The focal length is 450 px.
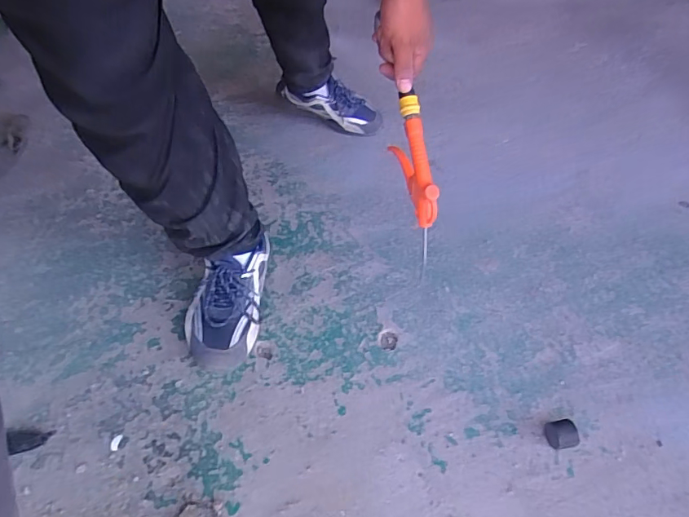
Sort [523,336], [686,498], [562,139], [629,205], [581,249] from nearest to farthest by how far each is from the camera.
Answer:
1. [686,498]
2. [523,336]
3. [581,249]
4. [629,205]
5. [562,139]

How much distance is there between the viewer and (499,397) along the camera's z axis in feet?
2.113

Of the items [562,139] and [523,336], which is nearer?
[523,336]

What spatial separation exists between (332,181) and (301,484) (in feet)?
2.100

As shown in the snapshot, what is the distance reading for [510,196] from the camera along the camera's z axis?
103.5 cm

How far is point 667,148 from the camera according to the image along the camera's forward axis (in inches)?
47.09

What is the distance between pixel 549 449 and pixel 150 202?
23.50 inches

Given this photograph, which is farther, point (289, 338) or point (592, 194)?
point (592, 194)

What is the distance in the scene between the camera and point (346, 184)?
3.292ft

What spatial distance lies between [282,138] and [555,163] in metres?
0.685

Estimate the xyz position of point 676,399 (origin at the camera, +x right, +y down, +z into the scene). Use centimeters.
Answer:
(48.3, 20.6, 64.4)

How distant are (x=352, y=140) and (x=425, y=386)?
2.191 ft

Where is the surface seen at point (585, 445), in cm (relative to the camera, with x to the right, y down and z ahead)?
(31.5, 24.4, 58.1)

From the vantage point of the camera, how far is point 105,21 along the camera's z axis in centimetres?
38.6

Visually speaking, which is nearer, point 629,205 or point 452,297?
point 452,297

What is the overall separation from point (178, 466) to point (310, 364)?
8.42 inches

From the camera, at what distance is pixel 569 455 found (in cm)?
57.6

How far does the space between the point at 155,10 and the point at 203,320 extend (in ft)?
1.336

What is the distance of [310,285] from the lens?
2.605 ft

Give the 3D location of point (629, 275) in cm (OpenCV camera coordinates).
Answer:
(52.7, 3.1, 82.0)

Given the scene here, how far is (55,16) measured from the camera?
37.2 centimetres

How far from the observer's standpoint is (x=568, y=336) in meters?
0.723

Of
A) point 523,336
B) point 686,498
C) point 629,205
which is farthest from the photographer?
point 629,205
